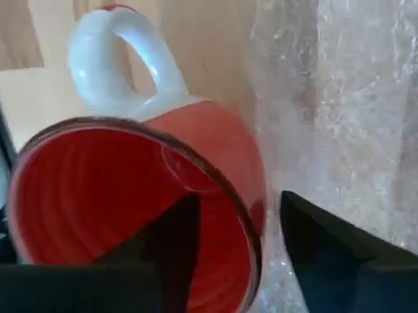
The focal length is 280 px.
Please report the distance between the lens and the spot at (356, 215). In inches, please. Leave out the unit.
6.7

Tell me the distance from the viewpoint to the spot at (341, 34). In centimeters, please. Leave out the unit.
14.3

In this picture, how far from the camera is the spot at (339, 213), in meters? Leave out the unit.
0.171

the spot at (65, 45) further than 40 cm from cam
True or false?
false

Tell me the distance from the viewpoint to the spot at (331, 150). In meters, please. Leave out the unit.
0.162

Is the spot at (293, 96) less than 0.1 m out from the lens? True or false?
false

